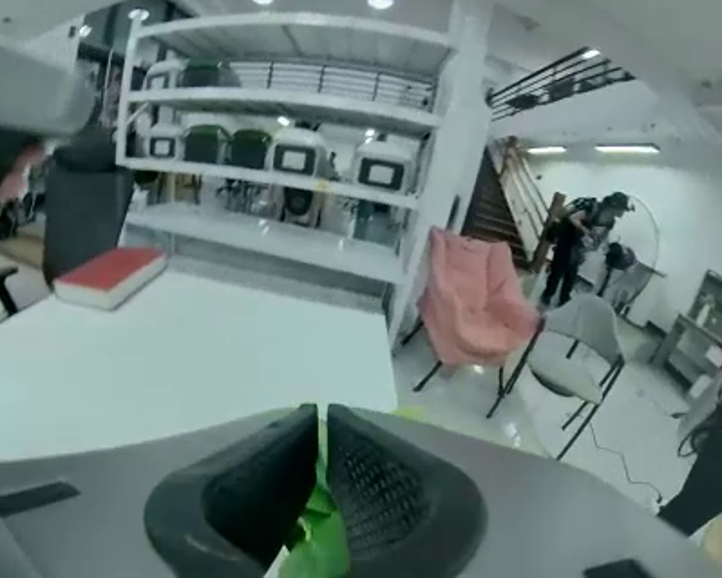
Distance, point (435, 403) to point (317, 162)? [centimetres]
155.1cm
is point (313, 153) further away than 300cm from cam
No
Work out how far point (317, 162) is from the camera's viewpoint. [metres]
1.305m
